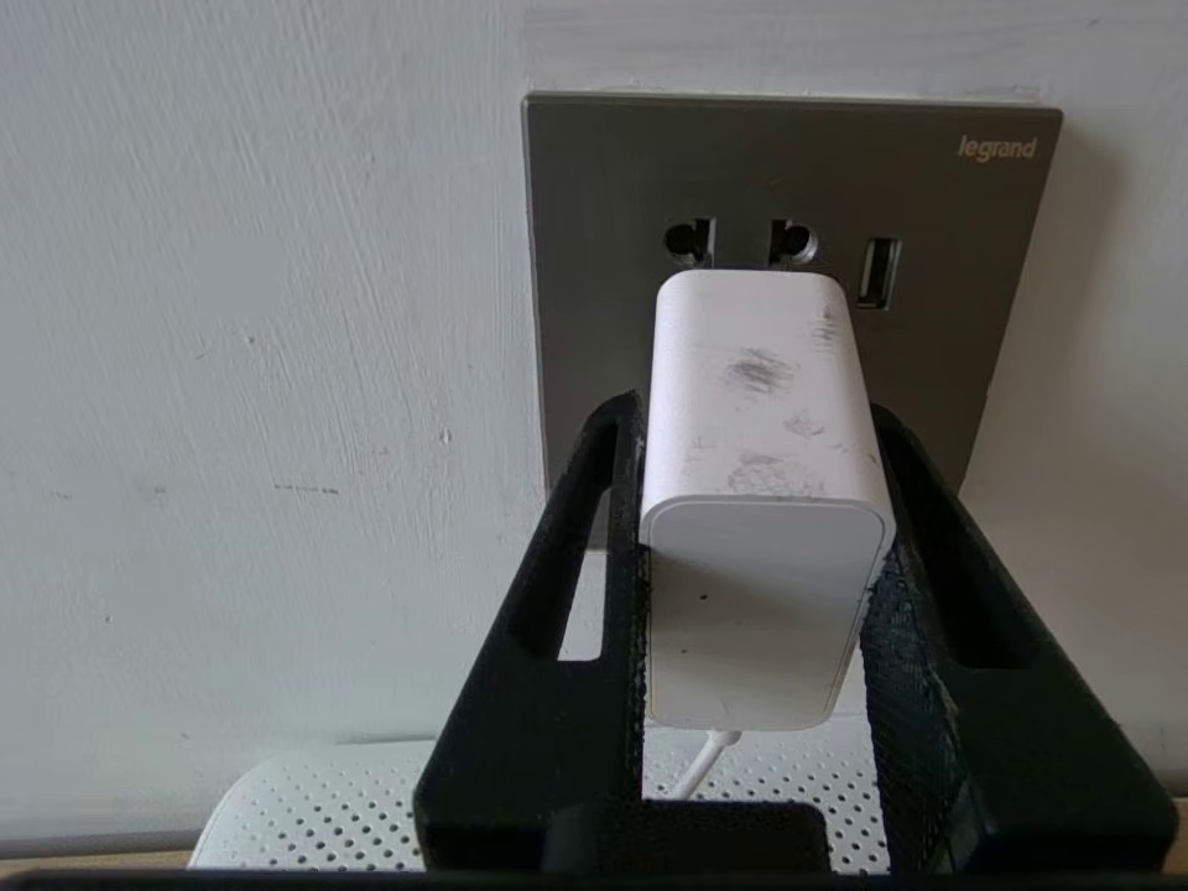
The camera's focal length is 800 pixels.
1. Which is farther away in this picture, the white adapter seen at (759, 494) or the white router seen at (314, 817)?
Options: the white adapter | the white router
the white router
2. The white adapter seen at (759, 494) — how long is it?
Options: 0.072 metres | 0.290 metres | 0.036 metres | 0.144 metres
0.072 metres
3. Checking: how far is the dark-grey wall socket seen at (933, 248) from my camera right now?
Options: 0.140 metres | 0.284 metres | 0.034 metres | 0.069 metres
0.140 metres
4. The white adapter seen at (759, 494) — how wide is it in reality?
Options: 0.030 metres | 0.044 metres
0.030 metres
5. How far off is the white router seen at (314, 817) from the dark-grey wall socket seen at (933, 248)?
Options: 0.766 metres | 0.383 metres | 1.532 metres | 0.191 metres
0.191 metres
